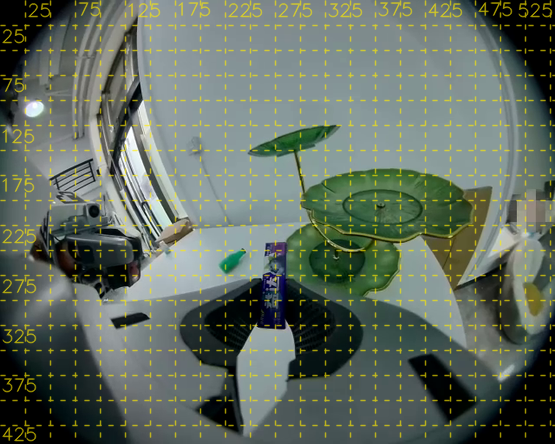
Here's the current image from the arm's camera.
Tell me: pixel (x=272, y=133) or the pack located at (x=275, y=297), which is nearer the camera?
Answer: pack located at (x=275, y=297)
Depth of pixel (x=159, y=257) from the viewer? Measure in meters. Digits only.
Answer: 0.658
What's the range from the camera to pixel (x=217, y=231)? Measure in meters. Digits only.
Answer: 0.706
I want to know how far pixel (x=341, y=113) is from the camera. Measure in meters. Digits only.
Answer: 0.384
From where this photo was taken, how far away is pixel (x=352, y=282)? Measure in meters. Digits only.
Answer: 0.205
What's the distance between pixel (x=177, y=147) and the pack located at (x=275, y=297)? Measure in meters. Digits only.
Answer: 0.999
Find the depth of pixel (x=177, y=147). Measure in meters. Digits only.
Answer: 0.677
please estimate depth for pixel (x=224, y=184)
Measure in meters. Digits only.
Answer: 0.710
